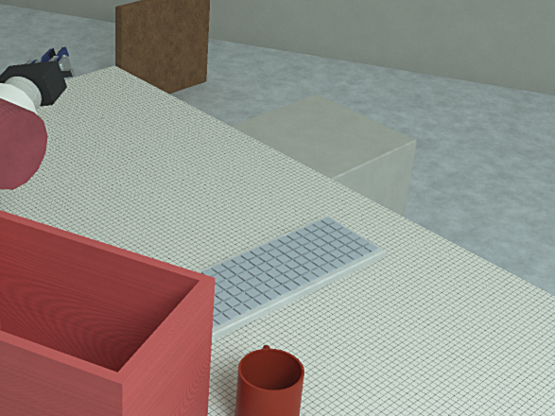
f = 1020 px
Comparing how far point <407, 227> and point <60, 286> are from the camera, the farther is point <407, 227>.
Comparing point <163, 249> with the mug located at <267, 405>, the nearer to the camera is the mug located at <267, 405>.
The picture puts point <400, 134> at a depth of 2.65 metres.
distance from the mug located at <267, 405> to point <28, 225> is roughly 0.35 metres
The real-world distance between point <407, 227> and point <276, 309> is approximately 0.33 metres.
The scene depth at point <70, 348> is 1.25 metres.
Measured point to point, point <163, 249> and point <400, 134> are 1.23 metres apart.
